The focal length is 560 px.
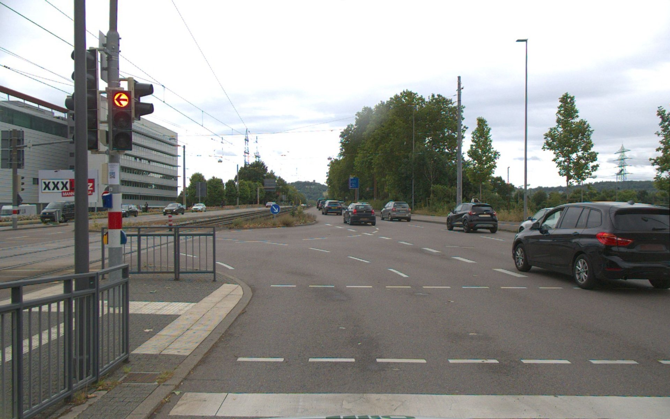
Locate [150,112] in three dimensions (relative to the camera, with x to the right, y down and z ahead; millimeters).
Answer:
(-2776, -1301, 8217)

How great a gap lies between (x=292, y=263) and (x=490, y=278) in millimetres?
5023

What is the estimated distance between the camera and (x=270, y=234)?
87.5ft

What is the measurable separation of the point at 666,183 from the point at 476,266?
1567 cm

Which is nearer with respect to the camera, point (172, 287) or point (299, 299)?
point (299, 299)

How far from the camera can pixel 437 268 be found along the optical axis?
1377 cm

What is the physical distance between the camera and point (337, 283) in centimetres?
1114

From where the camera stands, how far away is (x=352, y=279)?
38.4ft

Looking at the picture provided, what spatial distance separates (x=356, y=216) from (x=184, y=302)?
89.8ft

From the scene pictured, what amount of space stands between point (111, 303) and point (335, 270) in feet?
27.9

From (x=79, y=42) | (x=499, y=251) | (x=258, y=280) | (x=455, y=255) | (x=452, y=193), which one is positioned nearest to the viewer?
(x=79, y=42)

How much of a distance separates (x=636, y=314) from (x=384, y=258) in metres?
8.63

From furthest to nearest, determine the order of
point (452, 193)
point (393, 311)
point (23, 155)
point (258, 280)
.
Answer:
point (452, 193) → point (23, 155) → point (258, 280) → point (393, 311)

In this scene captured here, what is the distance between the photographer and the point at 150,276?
11.1 meters

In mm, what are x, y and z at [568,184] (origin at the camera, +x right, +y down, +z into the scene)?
(14581, -1337, 36074)

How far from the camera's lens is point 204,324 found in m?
7.19

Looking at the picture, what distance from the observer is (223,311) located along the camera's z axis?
8.01 metres

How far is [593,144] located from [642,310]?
30.6 m

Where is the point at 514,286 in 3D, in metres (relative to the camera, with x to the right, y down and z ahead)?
(3.35, 1.47, 10.86)

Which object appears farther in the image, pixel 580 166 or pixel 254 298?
pixel 580 166

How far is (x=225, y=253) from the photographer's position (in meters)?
16.9

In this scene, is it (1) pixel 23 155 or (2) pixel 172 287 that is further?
(1) pixel 23 155

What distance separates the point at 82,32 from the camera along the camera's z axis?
4.82 metres
